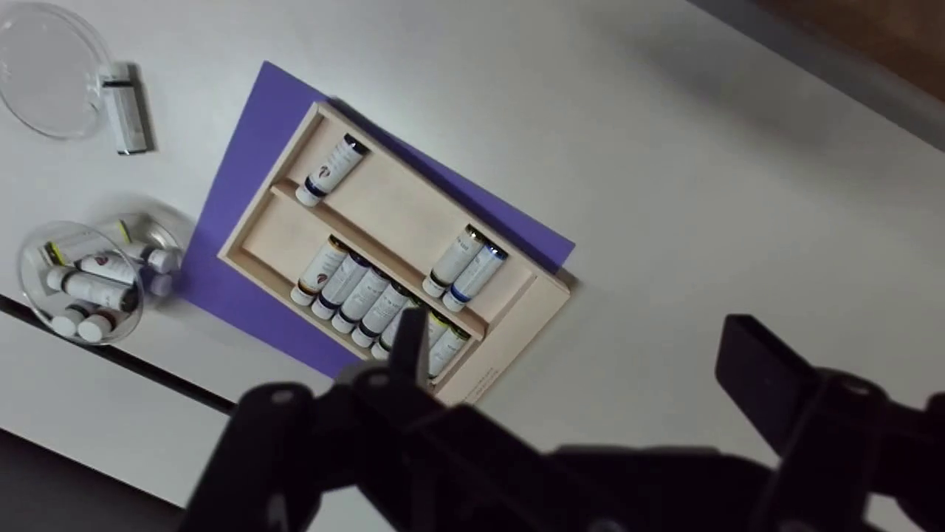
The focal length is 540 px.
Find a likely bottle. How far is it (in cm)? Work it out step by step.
Location: (127, 119)
Opposite edges: (115, 63), (134, 153)
Span in the image = sqrt((134 - 115)^2 + (153 - 63)^2) = 92 px
Real span: about 7.9 cm
Distance = focal length * real span / span in the image = 540 * 7.9 / 92 = 46.4 cm
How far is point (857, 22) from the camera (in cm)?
46.3
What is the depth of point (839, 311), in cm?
53.9
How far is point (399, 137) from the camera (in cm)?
50.1
